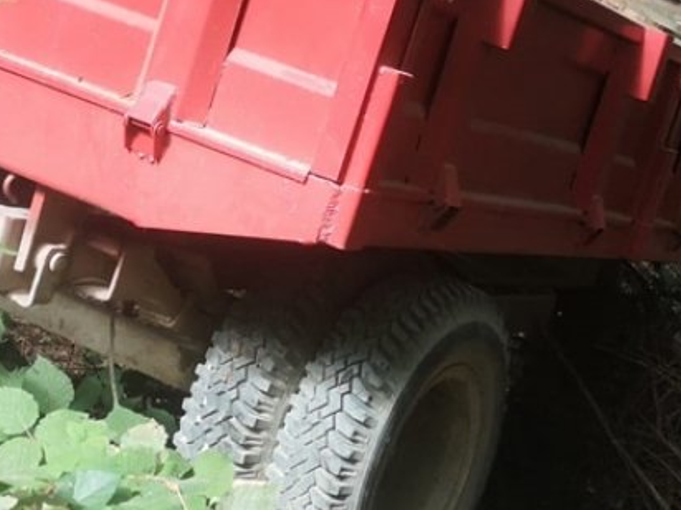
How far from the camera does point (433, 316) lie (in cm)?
385

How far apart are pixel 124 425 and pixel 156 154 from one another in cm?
72

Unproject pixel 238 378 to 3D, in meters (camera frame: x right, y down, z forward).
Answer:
(-0.26, 0.32, 3.69)

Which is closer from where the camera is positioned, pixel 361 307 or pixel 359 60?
pixel 359 60

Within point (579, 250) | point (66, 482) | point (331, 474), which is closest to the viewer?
point (66, 482)

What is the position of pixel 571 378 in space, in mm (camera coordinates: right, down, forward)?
(925, 496, 5685)

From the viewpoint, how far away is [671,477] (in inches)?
210

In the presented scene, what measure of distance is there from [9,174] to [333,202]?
3.03ft

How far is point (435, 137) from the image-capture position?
3.38 metres

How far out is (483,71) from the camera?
3.54 metres

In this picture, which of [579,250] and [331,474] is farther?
[579,250]

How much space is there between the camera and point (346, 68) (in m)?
3.08

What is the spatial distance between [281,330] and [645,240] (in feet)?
5.18

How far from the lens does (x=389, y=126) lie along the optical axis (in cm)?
309

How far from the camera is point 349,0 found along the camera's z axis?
3.12 meters

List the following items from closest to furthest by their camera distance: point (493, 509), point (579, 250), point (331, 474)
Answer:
point (331, 474)
point (579, 250)
point (493, 509)

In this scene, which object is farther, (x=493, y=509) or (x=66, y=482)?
(x=493, y=509)

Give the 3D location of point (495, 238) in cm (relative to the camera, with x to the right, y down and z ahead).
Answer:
(42, -5, 385)

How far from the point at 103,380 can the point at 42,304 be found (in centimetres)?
85

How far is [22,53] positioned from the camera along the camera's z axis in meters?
3.40

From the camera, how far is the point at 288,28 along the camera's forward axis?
3.19m

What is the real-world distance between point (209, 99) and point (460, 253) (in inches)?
47.5

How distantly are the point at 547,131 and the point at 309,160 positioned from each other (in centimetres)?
113
